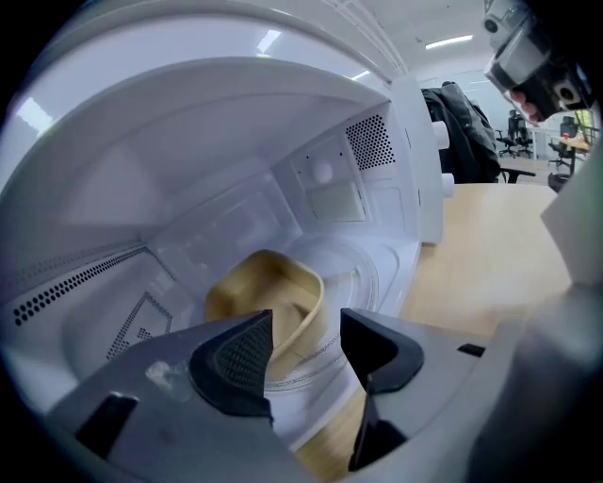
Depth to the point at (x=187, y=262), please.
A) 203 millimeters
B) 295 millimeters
A)
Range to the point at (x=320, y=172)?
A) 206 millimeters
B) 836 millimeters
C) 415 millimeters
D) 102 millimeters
A)
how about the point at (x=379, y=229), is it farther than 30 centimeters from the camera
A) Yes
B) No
B)
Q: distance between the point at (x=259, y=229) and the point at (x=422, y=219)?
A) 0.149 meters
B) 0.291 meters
B)
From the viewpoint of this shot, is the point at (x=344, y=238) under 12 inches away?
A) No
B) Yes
B)
